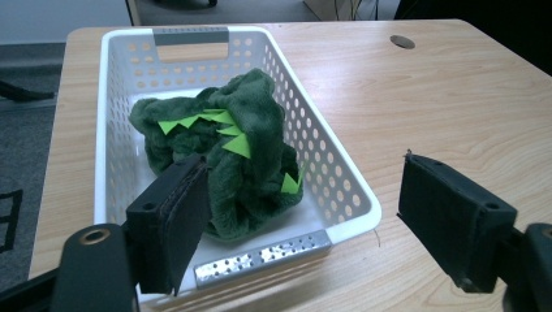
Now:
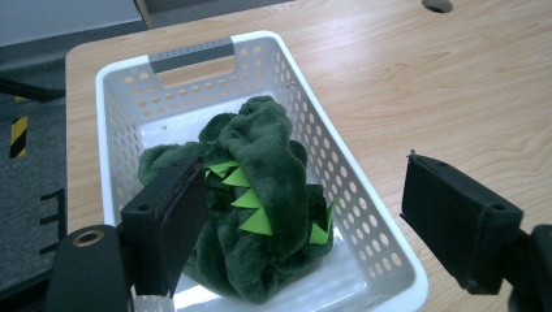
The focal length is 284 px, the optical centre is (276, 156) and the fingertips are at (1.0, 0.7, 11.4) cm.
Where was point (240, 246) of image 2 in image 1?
[220, 164]
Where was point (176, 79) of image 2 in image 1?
[173, 58]
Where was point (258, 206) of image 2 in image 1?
[239, 134]
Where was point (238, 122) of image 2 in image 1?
[227, 88]
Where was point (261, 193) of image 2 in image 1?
[243, 123]
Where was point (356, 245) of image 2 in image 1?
[322, 205]
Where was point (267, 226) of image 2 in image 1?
[246, 149]
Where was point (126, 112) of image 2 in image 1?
[123, 78]
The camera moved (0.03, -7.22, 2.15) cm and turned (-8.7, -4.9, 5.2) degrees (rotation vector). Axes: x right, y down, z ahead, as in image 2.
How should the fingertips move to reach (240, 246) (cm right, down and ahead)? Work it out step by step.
In image 1: (220, 164)
Lens distortion: small
Without the rotation = (220, 164) rotated by (8.7, 4.9, -5.2) degrees = (244, 125)
Parallax in y = 125 − 246 = -121 px
Pixels from centre = 125 − 156 = -31 px
Depth = (focal length × move down − pixels from centre × move ahead) / parallax = (284 × (-7.22) − (-31) × 2.15) / (-121) = (-2050.48 − (-66.65)) / (-121) = -1983.83 / (-121) = 16.4 cm
Right of the camera = (x − centre x) × depth / focal length = (240 − 276) × 16.4 / 284 = -2.1 cm
Down from the camera = (y − centre y) × depth / focal length = (246 − 156) × 16.4 / 284 = 5.2 cm
Offset = (right, down, depth) − fingertips = (-2.1, 5.2, 16.4) − (1.0, 0.7, 11.4) = (-3.1, 4.5, 5.0) cm
Is that point where the fingertips would close? no
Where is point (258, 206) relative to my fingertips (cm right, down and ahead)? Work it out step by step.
In image 1: (239, 134)
Lens distortion: small
Without the rotation = (239, 134) rotated by (8.7, 4.9, -5.2) degrees = (259, 93)
Parallax in y = 93 − 206 = -113 px
Pixels from centre = 93 − 156 = -63 px
Depth = (focal length × move down − pixels from centre × move ahead) / parallax = (284 × (-7.22) − (-63) × 2.15) / (-113) = (-2050.48 − (-135.45)) / (-113) = -1915.03 / (-113) = 16.9 cm
Right of the camera = (x − centre x) × depth / focal length = (258 − 276) × 16.9 / 284 = -1.1 cm
Down from the camera = (y − centre y) × depth / focal length = (206 − 156) × 16.9 / 284 = 3.0 cm
Offset = (right, down, depth) − fingertips = (-1.1, 3.0, 16.9) − (1.0, 0.7, 11.4) = (-2.1, 2.3, 5.5) cm
Is that point where the fingertips would close? no
